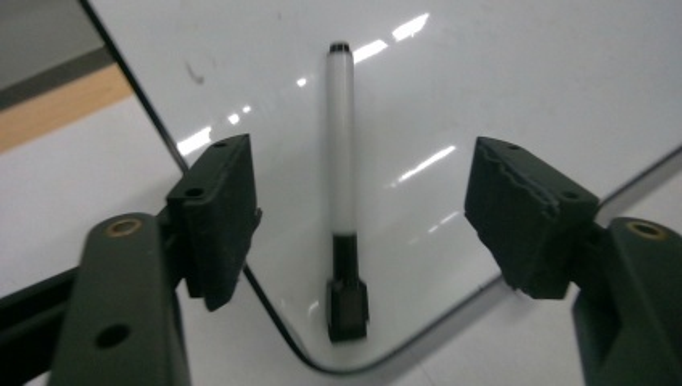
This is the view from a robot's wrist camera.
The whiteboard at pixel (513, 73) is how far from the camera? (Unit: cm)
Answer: ~16.7 cm
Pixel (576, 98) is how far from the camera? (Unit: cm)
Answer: ~17.7 cm
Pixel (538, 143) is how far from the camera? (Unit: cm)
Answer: ~17.2 cm
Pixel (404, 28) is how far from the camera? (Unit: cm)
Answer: ~15.1 cm
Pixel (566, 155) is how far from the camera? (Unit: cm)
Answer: ~17.7 cm
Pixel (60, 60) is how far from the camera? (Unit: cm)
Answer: ~33.4 cm
